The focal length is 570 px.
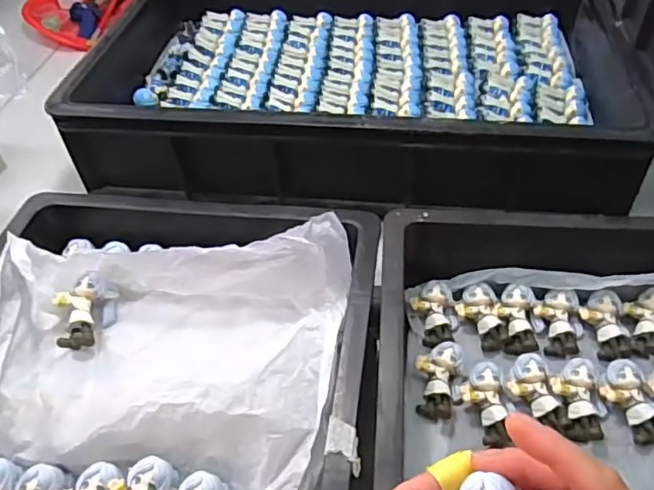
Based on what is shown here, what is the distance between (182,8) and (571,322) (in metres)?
0.68

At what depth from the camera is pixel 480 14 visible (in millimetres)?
791

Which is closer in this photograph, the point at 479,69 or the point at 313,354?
the point at 313,354

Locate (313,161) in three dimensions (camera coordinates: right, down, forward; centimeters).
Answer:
(-1.2, -8.3, 57.4)

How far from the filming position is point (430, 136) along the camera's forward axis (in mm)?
517

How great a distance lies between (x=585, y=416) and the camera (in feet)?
1.37

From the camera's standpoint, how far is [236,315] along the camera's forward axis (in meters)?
0.43

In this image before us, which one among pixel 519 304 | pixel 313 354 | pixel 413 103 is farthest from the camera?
pixel 413 103

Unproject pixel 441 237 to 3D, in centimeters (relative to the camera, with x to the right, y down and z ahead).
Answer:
(10.8, -0.7, 53.3)

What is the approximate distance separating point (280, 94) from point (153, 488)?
1.548ft

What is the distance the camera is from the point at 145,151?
0.58 meters

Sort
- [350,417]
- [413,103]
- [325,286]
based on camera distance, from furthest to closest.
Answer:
[413,103] → [325,286] → [350,417]

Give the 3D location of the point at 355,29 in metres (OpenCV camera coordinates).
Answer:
(0.040, -0.295, 0.793)

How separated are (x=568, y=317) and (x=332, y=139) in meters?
0.27

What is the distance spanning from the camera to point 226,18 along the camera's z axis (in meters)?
0.83

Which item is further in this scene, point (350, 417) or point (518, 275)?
point (518, 275)

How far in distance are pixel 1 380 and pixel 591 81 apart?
0.67 m

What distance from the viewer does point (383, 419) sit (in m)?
0.34

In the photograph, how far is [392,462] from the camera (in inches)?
12.91

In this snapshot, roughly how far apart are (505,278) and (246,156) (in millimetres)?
276

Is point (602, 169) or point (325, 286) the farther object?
point (602, 169)

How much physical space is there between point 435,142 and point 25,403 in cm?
38.8

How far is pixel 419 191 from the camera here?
57.4cm
